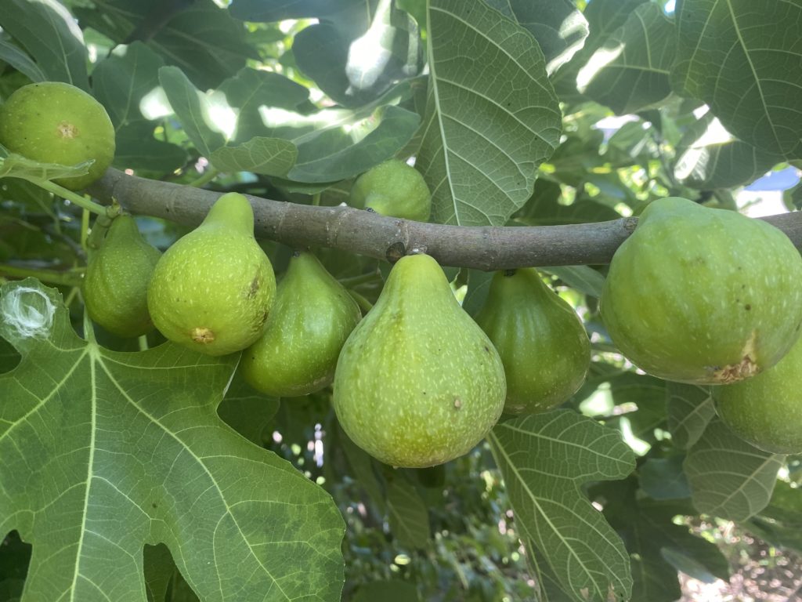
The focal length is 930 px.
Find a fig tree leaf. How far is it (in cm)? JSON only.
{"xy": [352, 142], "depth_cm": 38.9}
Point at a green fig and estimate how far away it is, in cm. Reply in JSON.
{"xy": [417, 373], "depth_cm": 28.4}
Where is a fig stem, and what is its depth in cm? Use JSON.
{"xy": [70, 196], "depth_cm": 33.4}
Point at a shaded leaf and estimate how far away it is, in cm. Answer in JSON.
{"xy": [717, 157], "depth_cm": 48.7}
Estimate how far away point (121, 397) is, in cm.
33.9
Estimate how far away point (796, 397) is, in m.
0.309
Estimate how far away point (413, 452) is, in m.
0.287
